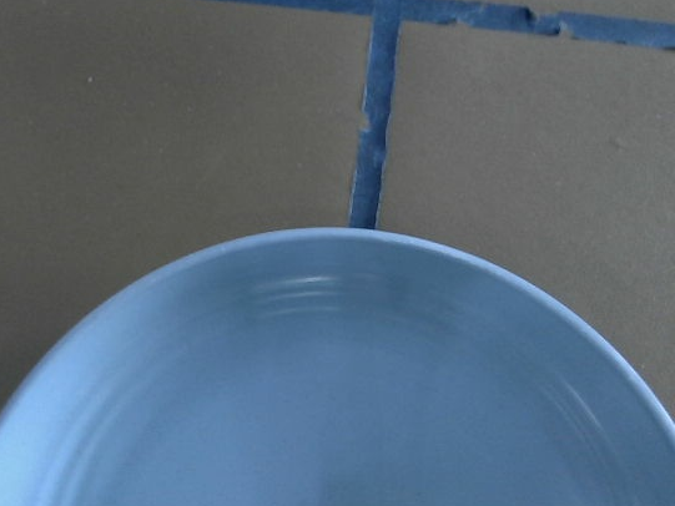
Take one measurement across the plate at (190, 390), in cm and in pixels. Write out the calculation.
True span ≈ 18.0 cm
Edges: (18, 390), (650, 390)
Apparent span = 650 - 18 = 632 px
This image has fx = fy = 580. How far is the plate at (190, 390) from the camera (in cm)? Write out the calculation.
Distance = focal length × true span / apparent span = 580 × 18.0 / 632 = 16.5 cm
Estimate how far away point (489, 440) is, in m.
0.172
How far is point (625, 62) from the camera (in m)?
0.191
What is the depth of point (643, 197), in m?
0.184
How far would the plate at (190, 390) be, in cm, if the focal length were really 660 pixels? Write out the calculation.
Distance = focal length × true span / apparent span = 660 × 18.0 / 632 = 18.8 cm
